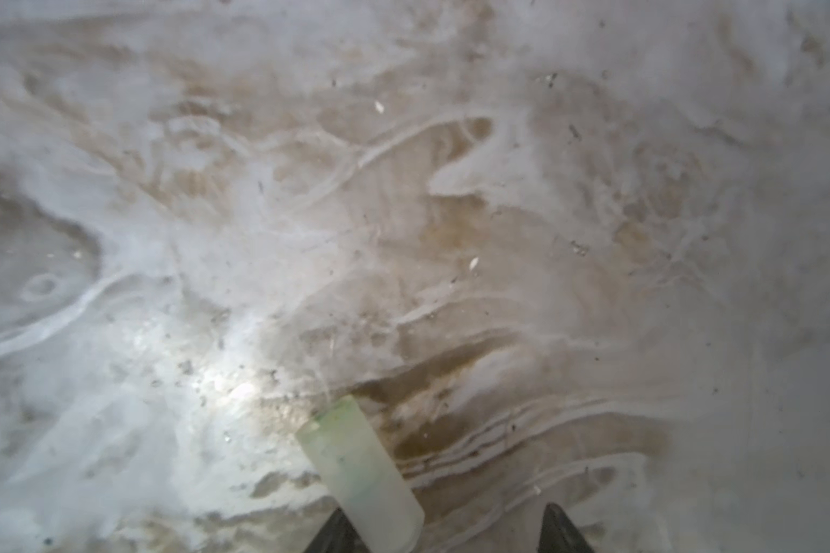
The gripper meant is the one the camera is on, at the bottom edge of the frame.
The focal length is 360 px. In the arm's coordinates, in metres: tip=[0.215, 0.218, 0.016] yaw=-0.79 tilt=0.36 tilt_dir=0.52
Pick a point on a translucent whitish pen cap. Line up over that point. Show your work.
Translucent whitish pen cap: pixel (361, 477)
Where the gripper would land: (449, 514)
Gap right in the picture ≈ -0.023 m
Gap up in the picture ≈ 0.013 m
Picture right, in the arm's axes = (cos(yaw), sin(yaw)) = (cos(-0.79), sin(-0.79)) = (0.704, -0.710)
Picture up, in the arm's axes = (-sin(yaw), cos(yaw)) = (0.710, 0.704)
Move = gap right × picture right + gap up × picture up = -0.023 × (0.704, -0.710) + 0.013 × (0.710, 0.704) = (-0.007, 0.025) m
Target = tip + move = (0.215, 0.218) + (-0.007, 0.025) = (0.208, 0.243) m
Distance to move = √((-0.007)² + 0.025²) = 0.026 m
Lined up to begin with (within 0.02 m)? 0.026 ≥ 0.02, so no
